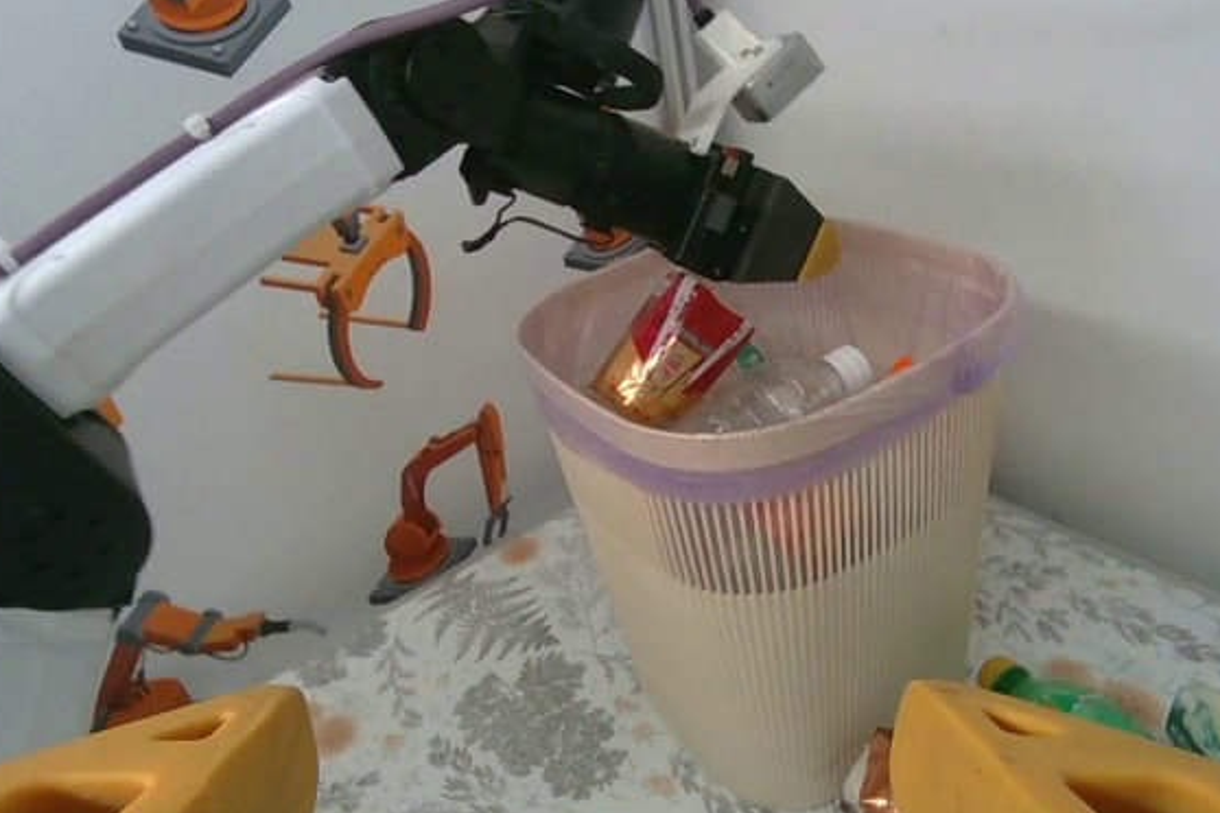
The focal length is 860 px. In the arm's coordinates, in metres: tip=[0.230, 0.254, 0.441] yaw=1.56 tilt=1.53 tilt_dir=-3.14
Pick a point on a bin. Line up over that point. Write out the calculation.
Bin: at (788, 567)
Spot straight below the gripper: below the picture
Error right in the picture ≈ 0.053 m
Error up in the picture ≈ 0.269 m
Picture right, in the arm's axes = (cos(yaw), sin(yaw)) = (cos(1.56), sin(1.56)) = (0.011, 1.000)
Picture up, in the arm's axes = (-sin(yaw), cos(yaw)) = (-1.000, 0.011)
Move = error right × picture right + error up × picture up = 0.053 × (0.011, 1.000) + 0.269 × (-1.000, 0.011) = (-0.268, 0.056) m
New position = tip + move = (0.230, 0.254) + (-0.268, 0.056) = (-0.038, 0.310) m
Length of the move = √((-0.268)² + 0.056²) = 0.274 m
Lined up before moving (within 0.02 m)? 0.274 ≥ 0.02, so no
